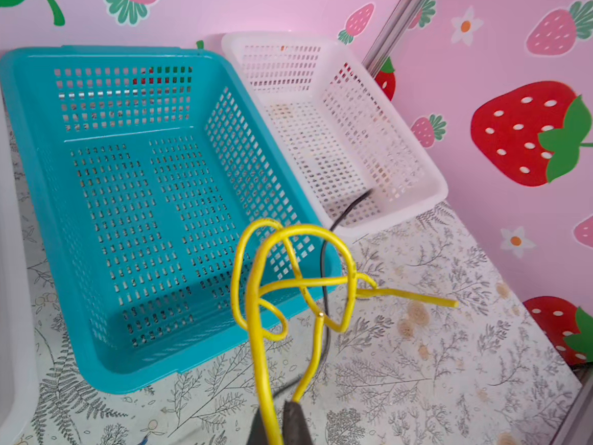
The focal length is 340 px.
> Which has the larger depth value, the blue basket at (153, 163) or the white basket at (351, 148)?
white basket
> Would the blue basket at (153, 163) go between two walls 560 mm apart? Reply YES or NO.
YES.
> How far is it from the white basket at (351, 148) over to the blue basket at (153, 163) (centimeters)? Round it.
35
